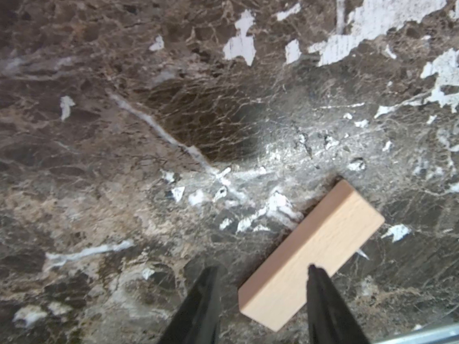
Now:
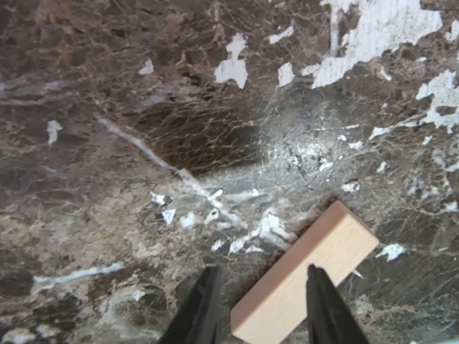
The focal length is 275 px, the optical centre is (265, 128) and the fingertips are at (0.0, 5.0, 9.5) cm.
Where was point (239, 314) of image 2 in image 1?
[246, 293]
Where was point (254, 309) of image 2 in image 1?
[261, 288]
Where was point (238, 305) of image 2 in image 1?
[245, 284]
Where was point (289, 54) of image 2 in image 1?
[296, 31]
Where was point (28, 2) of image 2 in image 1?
out of view
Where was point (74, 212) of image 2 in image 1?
[86, 188]
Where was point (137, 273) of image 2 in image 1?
[146, 251]
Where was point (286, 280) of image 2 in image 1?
[292, 260]
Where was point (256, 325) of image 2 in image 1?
[263, 303]
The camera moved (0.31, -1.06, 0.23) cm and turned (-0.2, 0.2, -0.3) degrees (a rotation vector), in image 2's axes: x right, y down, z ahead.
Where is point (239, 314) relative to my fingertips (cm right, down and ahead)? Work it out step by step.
Match in image 1: (246, 293)
Lens distortion: small
Corrected for the turn = (246, 293) rotated by (0.2, -0.2, 0.3) degrees = (244, 292)
Shift in y = 292 - 314 = -22 px
Pixels from centre = 292 - 128 = 164 px
Depth = (focal length * move down - pixels from centre * move ahead) / shift = (275 * (-1.06) - 164 * 0.23) / (-22) = (-291.5 - 37.72) / (-22) = -329.22 / (-22) = 15.0 cm
Right of the camera ≈ -1.4 cm
Down from the camera ≈ 9.5 cm
From the fingertips = (right, down, depth) - fingertips = (-1.4, 9.5, 15.0) - (0.0, 5.0, 9.5) = (-1.4, 4.5, 5.5) cm
Between the fingers? no
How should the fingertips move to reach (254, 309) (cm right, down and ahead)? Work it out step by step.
Match in image 1: (261, 288)
Lens distortion: small
Corrected for the turn = (261, 288) rotated by (0.2, -0.2, 0.3) degrees = (259, 287)
Shift in y = 287 - 309 = -22 px
Pixels from centre = 287 - 128 = 159 px
Depth = (focal length * move down - pixels from centre * move ahead) / shift = (275 * (-1.06) - 159 * 0.23) / (-22) = (-291.5 - 36.57) / (-22) = -328.07 / (-22) = 14.9 cm
Right of the camera ≈ -0.6 cm
Down from the camera ≈ 9.2 cm
From the fingertips = (right, down, depth) - fingertips = (-0.6, 9.2, 14.9) - (0.0, 5.0, 9.5) = (-0.6, 4.2, 5.4) cm
Between the fingers? no
